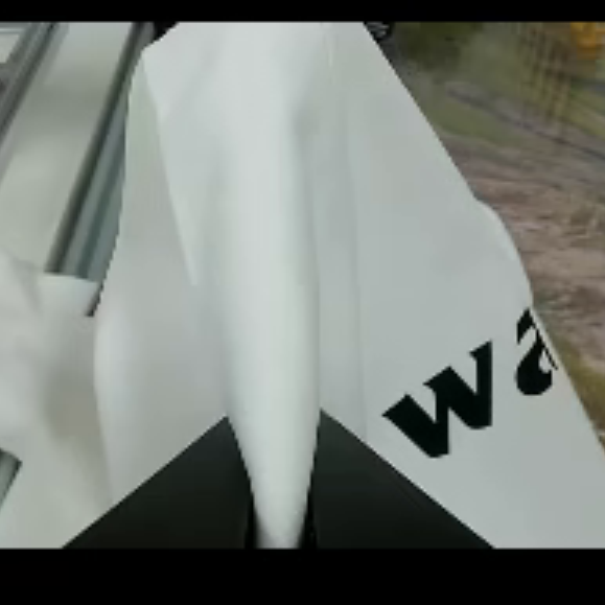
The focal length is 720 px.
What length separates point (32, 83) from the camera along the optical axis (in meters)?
0.69

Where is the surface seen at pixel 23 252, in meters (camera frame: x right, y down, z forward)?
(-0.206, -0.037, 0.523)

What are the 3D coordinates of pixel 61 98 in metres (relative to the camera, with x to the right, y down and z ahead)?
(-0.225, -0.190, 0.665)

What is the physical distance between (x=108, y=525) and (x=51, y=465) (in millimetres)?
293

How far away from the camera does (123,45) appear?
28.69 inches

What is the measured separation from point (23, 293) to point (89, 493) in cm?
16.2

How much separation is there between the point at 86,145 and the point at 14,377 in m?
0.26

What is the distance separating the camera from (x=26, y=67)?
69.5 centimetres

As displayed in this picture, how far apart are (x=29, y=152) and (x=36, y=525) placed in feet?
1.16

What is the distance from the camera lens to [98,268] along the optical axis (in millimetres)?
511

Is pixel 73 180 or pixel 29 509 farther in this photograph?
pixel 73 180

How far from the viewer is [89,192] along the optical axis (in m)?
0.57

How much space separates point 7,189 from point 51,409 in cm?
24.3

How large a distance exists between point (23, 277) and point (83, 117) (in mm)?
215

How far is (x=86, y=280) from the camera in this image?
491 millimetres

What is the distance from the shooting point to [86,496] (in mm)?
382

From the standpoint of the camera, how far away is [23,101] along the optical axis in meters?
0.66

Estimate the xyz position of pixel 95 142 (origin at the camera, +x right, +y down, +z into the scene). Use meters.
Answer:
(-0.178, -0.138, 0.616)

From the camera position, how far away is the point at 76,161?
0.60 meters
